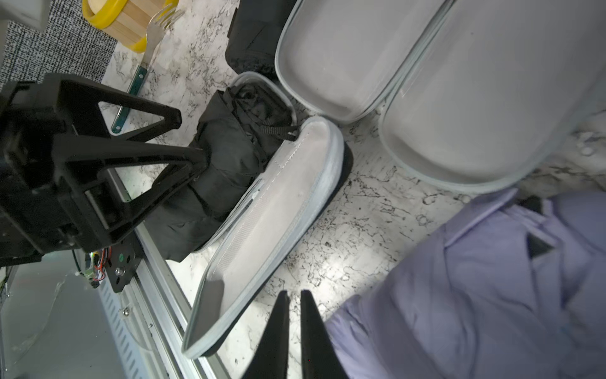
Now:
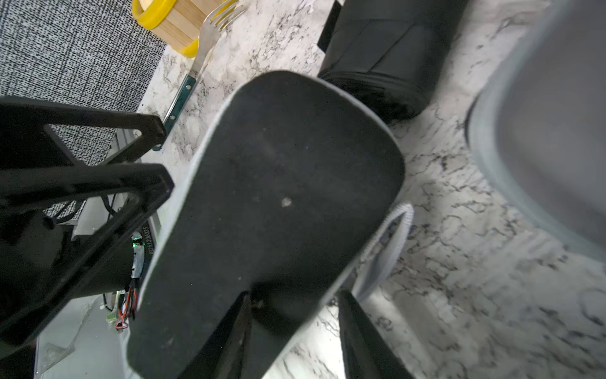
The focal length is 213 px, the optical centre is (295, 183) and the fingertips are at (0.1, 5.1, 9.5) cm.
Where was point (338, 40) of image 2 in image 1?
[234, 32]
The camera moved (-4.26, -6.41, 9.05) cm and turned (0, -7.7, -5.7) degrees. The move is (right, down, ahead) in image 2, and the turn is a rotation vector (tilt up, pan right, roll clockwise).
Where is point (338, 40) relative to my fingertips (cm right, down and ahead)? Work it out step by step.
Same point in image 1: (234, 32)
Lens distortion: small
Corrected for the turn = (234, 32) rotated by (0, 7.7, 5.7) degrees = (279, 32)
Disparity in x = 279 - 338 = -59 px
Pixels from centre = 279 - 295 = -16 px
Depth = (focal length * move right - pixels from centre * move ahead) / disparity = (213 * (-4.26) - (-16) * 9.05) / (-59) = (-907.38 - (-144.8)) / (-59) = -762.58 / (-59) = 12.9 cm
Right of the camera: about 2.6 cm
Down from the camera: about -8.1 cm
From the fingertips = (right, down, depth) - fingertips = (2.6, -8.1, 12.9) - (0.1, 5.1, 9.5) = (2.5, -13.2, 3.4) cm
Would closing now pinch that exact spot? no
